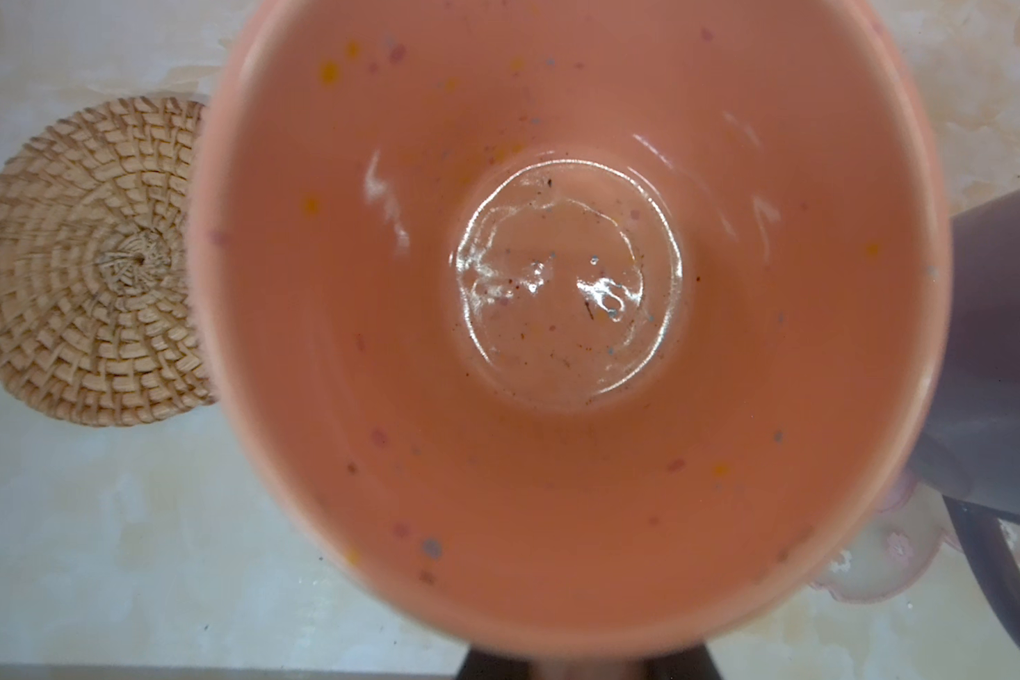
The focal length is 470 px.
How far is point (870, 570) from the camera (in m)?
0.170
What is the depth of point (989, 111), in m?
0.208
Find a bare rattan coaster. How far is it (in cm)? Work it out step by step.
Location: (74, 285)
Edges: (79, 112), (89, 425)
Apparent span = √((89 − 79)² + (425 − 112)²) = 313 px
Physical span ≈ 10.2 cm
Depth = focal length × physical span / apparent span = 470 × 10.2 / 313 = 15.3 cm
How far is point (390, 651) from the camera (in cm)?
15.3
